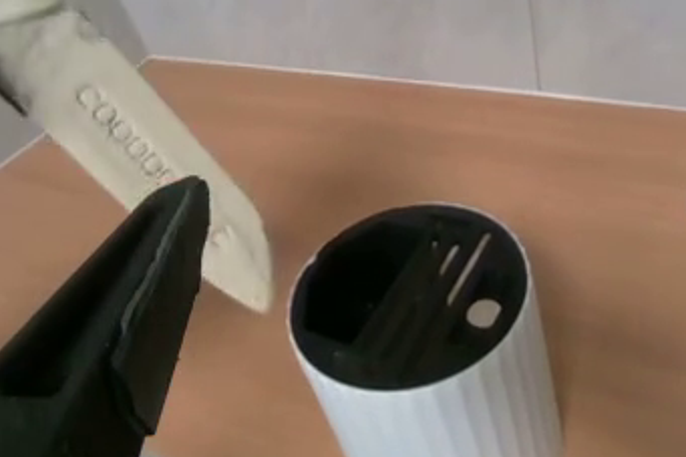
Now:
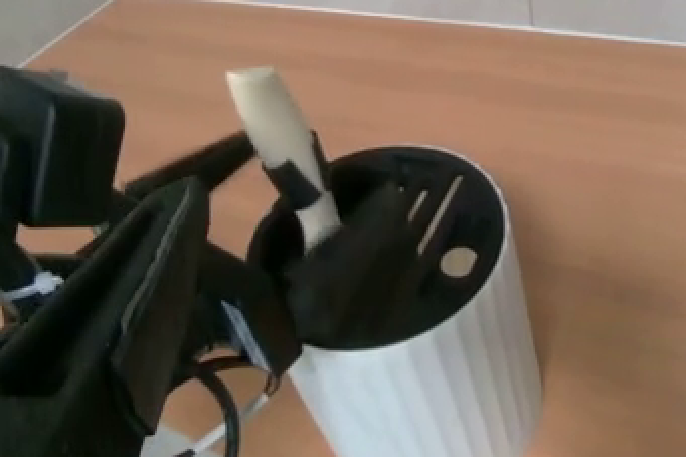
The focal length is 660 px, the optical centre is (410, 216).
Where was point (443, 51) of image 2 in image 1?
[456, 113]
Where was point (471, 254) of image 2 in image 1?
[496, 307]
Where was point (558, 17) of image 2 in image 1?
[564, 82]
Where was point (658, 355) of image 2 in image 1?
[666, 406]
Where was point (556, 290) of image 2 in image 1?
[567, 343]
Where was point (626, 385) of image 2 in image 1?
[636, 435]
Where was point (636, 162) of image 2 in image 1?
[641, 220]
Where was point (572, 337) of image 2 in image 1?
[583, 388]
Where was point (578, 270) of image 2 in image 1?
[588, 324]
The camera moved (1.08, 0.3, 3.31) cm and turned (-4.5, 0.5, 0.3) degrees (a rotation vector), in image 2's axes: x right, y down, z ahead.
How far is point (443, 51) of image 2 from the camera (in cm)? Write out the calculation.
In image 1: (456, 113)
Lens distortion: small
Corrected for the turn = (456, 113) rotated by (4.5, -0.5, -0.3) degrees = (450, 59)
Disparity in y = 59 - 51 = 8 px, too small to triangulate
Estimated depth: about 86.1 cm
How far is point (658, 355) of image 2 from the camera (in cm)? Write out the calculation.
In image 1: (666, 406)
Lens distortion: small
Corrected for the turn = (666, 406) rotated by (4.5, -0.5, -0.3) degrees = (655, 349)
Disparity in y = 349 - 355 = -6 px, too small to triangulate
Estimated depth: about 50.6 cm
